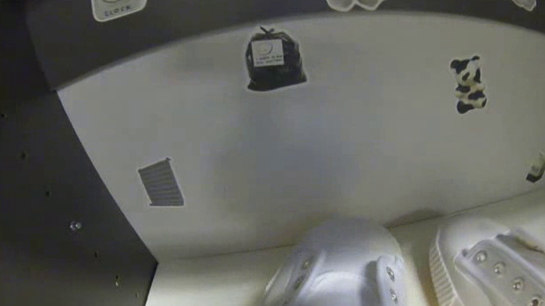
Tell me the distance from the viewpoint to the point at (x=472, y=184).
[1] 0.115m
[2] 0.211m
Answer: 2
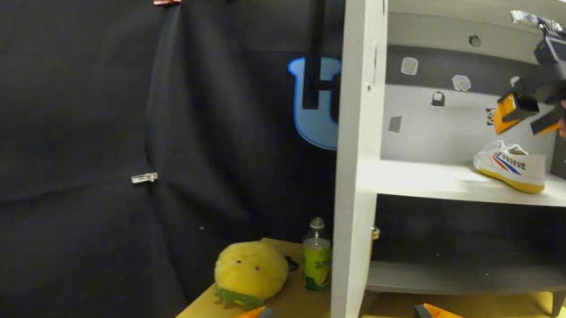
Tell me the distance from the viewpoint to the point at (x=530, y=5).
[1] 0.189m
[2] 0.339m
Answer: 2
